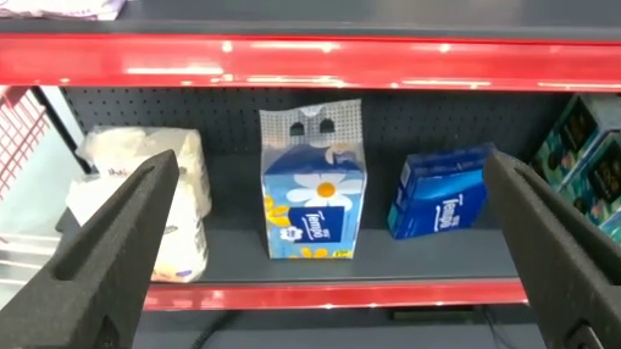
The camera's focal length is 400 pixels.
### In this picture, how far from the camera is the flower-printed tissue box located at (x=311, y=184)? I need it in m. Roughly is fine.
0.52 m.

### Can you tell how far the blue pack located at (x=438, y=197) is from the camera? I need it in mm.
606 mm.

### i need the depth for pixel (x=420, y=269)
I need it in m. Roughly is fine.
0.65 m.

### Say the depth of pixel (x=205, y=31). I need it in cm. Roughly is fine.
31 cm.

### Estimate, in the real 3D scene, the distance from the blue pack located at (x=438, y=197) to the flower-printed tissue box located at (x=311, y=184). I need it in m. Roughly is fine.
0.21 m.

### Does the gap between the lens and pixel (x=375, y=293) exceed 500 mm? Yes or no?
Yes.

